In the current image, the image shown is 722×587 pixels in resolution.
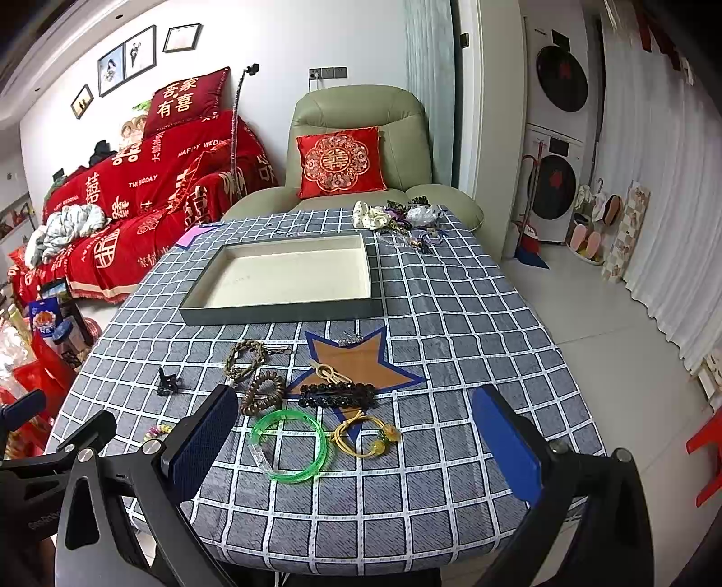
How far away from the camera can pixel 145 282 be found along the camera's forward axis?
0.49m

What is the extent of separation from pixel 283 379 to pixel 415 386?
14.8 cm

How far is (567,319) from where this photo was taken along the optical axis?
1.15 metres

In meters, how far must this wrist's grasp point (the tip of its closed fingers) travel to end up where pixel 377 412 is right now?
0.16

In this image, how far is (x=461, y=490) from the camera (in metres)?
0.20

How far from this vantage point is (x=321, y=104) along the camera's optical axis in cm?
120.7

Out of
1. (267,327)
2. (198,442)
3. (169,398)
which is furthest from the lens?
(267,327)

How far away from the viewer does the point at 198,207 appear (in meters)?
1.02

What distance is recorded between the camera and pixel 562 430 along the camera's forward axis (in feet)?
0.72

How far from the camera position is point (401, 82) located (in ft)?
4.74

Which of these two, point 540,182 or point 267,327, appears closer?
point 267,327

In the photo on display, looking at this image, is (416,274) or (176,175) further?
(176,175)

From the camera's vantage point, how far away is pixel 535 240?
1409 mm

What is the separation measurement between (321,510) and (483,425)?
0.588 ft

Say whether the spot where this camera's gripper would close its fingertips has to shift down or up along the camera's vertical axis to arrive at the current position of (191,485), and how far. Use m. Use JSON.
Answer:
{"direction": "down", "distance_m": 0.018}

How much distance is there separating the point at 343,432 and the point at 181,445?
208mm

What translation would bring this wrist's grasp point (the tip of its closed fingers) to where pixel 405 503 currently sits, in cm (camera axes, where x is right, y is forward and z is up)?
(4.4, 6.7, -13.3)

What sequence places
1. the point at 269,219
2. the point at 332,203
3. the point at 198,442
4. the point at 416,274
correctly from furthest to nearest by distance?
1. the point at 332,203
2. the point at 269,219
3. the point at 416,274
4. the point at 198,442

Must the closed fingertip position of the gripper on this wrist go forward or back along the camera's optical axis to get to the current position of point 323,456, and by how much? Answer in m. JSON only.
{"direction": "forward", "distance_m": 0.096}

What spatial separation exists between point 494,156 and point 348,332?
4.254 ft

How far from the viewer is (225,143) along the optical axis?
1172mm

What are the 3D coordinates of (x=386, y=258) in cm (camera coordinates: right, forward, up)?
(6.1, 50.3, 9.2)

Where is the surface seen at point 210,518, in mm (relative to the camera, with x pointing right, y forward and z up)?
(-131, 174, -192)

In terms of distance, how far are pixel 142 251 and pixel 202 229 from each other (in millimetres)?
770

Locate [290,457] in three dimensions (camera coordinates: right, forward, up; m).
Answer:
(-0.059, 0.232, -0.140)

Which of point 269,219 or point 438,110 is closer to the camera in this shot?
point 269,219

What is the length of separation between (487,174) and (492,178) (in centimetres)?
3.9
